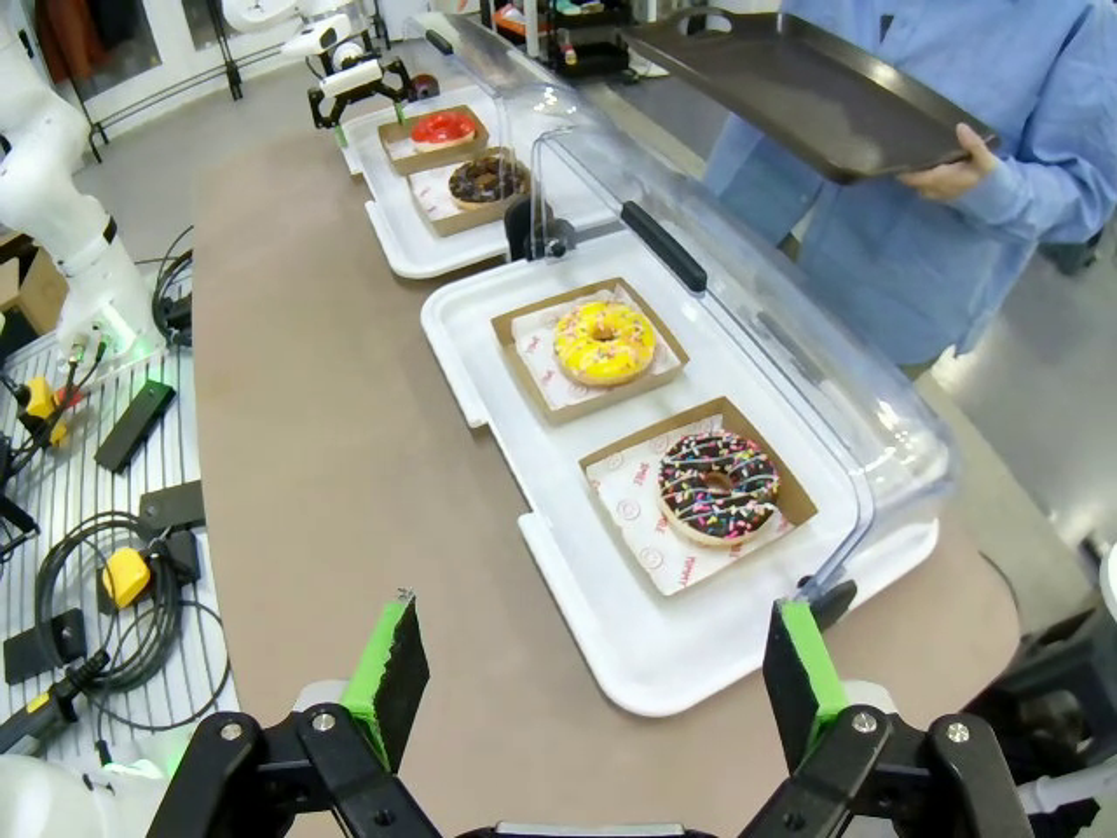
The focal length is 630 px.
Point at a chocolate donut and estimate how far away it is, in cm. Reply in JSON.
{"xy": [719, 484], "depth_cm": 45.9}
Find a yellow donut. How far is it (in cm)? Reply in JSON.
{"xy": [603, 341], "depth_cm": 56.6}
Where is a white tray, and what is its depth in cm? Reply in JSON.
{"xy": [660, 653], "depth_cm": 42.0}
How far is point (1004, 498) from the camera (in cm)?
148.5
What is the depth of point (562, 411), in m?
0.530
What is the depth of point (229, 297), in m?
0.679
